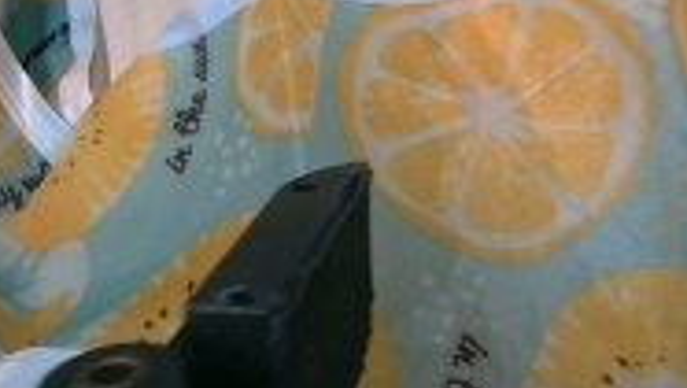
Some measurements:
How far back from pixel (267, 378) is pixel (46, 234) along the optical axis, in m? 0.080 m
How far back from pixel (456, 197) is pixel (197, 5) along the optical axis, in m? 0.045 m
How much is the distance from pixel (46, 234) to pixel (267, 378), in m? 0.092 m
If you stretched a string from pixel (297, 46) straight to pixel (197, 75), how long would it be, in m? 0.020 m
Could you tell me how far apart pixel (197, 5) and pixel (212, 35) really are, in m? 0.009 m
